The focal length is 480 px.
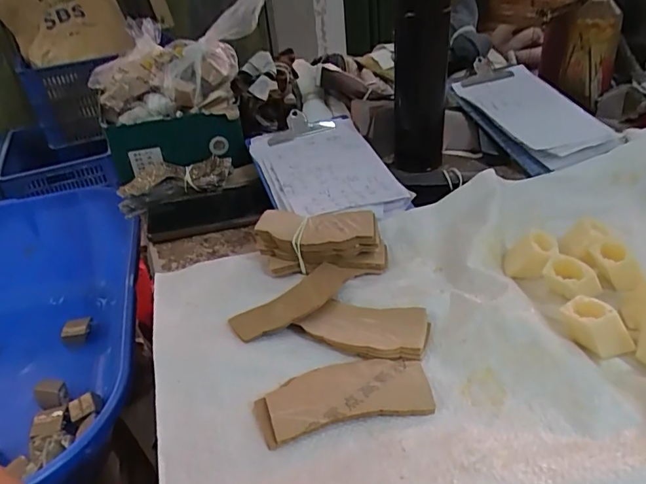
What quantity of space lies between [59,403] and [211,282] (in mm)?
359

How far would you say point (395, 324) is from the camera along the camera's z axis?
0.384 meters

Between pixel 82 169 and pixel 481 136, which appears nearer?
pixel 481 136

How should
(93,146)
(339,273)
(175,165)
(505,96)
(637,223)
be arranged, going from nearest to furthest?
1. (339,273)
2. (637,223)
3. (175,165)
4. (505,96)
5. (93,146)

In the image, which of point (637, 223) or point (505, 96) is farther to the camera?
point (505, 96)

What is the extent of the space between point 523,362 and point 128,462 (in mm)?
900

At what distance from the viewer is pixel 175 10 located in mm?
1891

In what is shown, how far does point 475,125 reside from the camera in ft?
2.290

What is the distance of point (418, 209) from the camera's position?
52.8 centimetres

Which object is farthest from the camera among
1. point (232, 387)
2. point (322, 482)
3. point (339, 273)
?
point (339, 273)

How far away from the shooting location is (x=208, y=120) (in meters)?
0.622

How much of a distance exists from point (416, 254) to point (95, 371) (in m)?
0.526

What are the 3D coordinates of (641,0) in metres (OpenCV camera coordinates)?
(0.565, -0.429, 0.855)

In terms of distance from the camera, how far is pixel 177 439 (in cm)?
32.4

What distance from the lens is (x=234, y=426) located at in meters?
0.329

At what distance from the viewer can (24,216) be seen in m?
0.844

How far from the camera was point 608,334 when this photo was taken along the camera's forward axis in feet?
1.138

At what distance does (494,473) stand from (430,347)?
12.1 cm

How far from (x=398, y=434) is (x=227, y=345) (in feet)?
0.502

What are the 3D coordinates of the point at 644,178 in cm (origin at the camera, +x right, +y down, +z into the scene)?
(38.5, -7.6, 57.8)

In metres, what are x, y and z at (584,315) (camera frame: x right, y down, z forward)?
(0.193, 0.054, 0.356)

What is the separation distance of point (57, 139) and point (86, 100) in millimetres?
232
